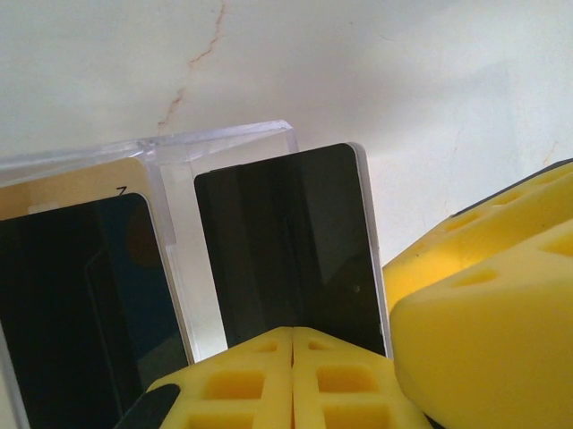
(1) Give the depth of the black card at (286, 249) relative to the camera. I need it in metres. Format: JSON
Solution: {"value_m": 0.091}
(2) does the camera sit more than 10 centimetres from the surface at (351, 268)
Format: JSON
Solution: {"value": false}
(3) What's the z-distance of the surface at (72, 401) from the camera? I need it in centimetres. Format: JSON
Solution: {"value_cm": 10.5}
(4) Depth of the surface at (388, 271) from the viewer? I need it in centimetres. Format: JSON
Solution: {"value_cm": 8.2}
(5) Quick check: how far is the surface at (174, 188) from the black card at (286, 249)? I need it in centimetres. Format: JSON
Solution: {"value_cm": 6.3}
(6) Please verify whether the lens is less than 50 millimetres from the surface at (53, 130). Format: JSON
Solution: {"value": false}
